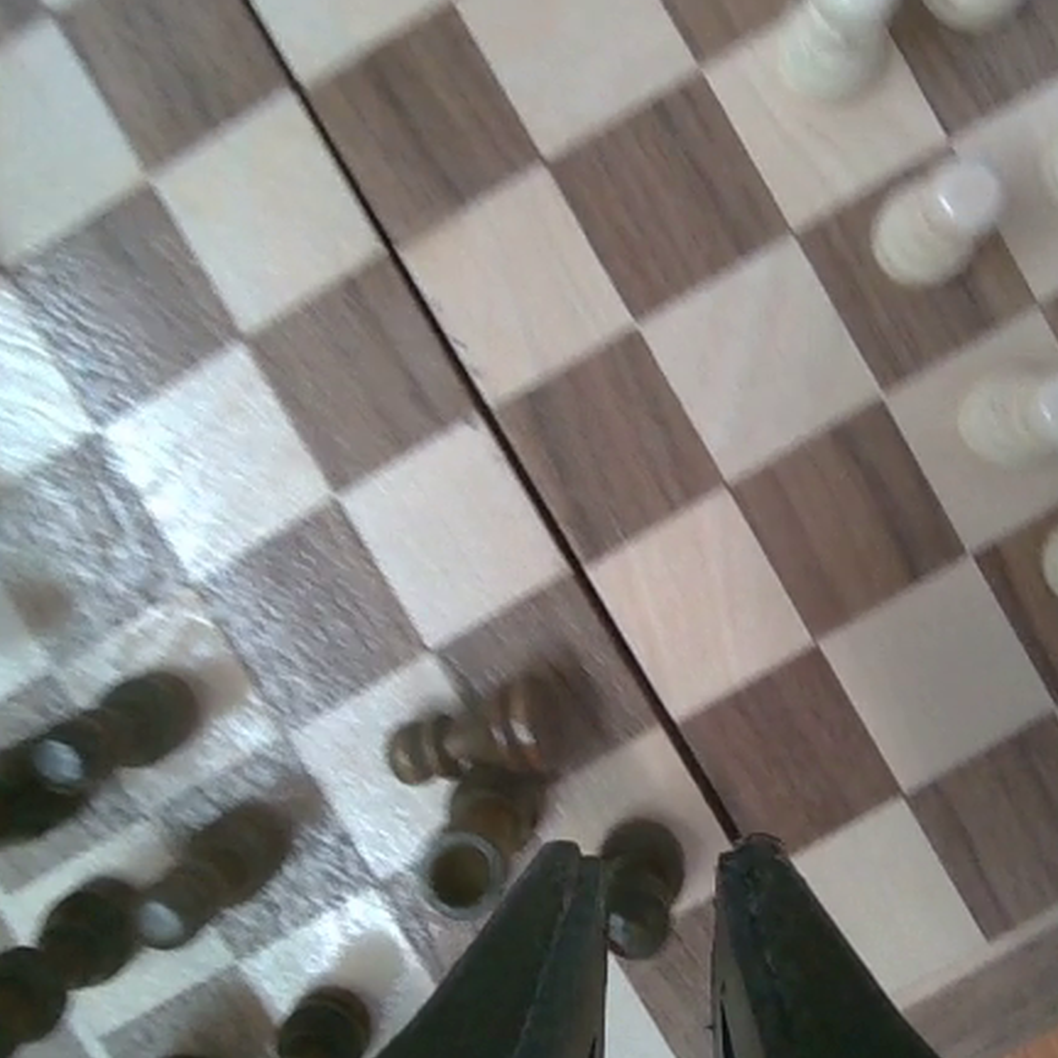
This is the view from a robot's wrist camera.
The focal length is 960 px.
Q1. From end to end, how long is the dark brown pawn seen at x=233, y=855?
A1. I make the dark brown pawn seen at x=233, y=855 about 0.030 m.

